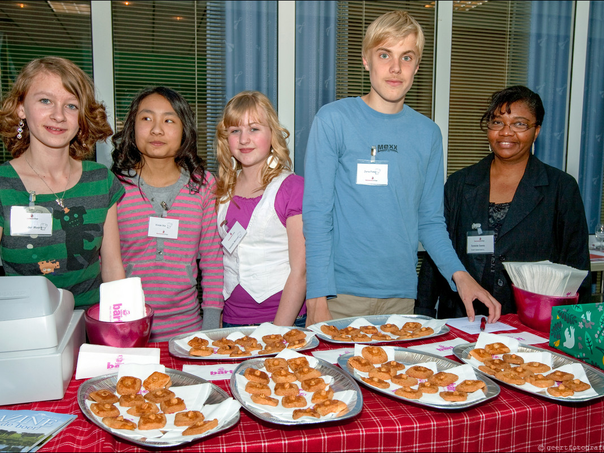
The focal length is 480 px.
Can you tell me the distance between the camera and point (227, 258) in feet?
6.64

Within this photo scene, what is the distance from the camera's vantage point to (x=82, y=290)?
1.66 m

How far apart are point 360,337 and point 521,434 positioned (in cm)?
49

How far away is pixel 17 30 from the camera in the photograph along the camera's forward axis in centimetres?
309

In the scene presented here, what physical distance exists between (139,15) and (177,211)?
2045 mm

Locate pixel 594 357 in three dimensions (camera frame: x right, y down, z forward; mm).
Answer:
(788, 353, 1299)

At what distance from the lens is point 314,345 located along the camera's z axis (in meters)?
1.36

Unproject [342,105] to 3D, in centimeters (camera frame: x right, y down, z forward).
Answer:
(15, -46, 182)

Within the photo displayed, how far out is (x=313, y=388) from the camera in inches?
42.7

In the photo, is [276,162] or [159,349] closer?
[159,349]

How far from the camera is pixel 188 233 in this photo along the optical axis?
1929mm

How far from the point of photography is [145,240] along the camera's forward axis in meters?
1.88

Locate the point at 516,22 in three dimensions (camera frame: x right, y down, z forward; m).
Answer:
(1.78, -1.70, 3.99)

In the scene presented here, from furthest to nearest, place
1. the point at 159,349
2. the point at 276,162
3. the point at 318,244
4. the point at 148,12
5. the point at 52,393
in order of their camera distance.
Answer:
1. the point at 148,12
2. the point at 276,162
3. the point at 318,244
4. the point at 159,349
5. the point at 52,393

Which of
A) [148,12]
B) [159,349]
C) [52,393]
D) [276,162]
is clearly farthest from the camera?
[148,12]

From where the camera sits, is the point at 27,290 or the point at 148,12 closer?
the point at 27,290

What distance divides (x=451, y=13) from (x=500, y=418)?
3529 millimetres

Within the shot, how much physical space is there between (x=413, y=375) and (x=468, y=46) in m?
3.47

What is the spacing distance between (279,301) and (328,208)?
1.52ft

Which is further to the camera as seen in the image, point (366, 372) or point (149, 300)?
point (149, 300)

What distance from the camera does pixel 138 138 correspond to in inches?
76.6

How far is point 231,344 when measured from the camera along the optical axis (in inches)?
53.9

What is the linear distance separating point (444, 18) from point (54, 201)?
10.9ft
